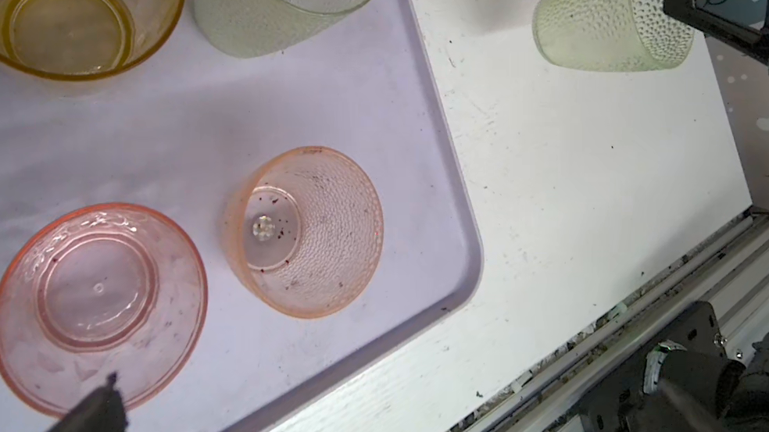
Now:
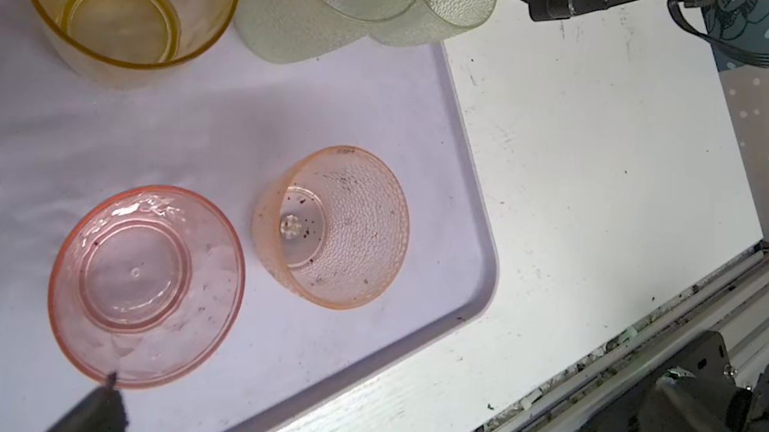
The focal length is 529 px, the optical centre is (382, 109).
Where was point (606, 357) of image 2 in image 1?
[596, 334]
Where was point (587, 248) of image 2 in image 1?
[574, 227]
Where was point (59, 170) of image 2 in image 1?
[10, 186]
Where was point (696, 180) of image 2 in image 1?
[684, 151]
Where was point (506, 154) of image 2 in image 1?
[488, 137]
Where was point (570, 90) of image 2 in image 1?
[554, 66]
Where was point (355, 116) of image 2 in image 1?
[328, 108]
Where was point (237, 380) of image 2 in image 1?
[215, 389]
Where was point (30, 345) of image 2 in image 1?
out of view
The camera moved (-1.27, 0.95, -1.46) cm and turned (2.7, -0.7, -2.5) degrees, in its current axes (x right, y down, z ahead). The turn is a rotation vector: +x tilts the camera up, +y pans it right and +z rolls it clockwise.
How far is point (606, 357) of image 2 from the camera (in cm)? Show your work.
Match in image 1: (596, 334)
Lens distortion: small, but non-square pixels can throw off triangulation
Estimated depth ≈ 46.0 cm
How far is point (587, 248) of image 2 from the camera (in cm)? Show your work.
Match in image 1: (574, 227)
Lens distortion: small, but non-square pixels can throw off triangulation
Estimated depth ≈ 46.0 cm
